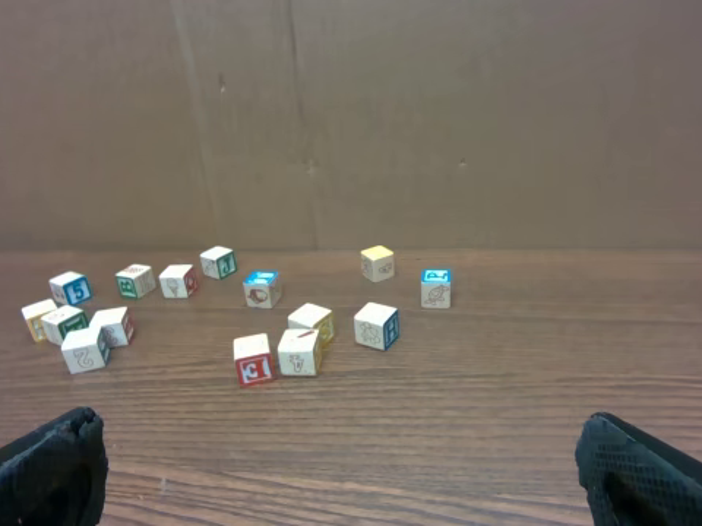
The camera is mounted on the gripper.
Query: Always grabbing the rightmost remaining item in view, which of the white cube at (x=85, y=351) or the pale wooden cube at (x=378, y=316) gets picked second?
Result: the white cube
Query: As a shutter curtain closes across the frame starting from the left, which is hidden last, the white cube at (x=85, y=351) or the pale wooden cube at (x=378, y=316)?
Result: the pale wooden cube
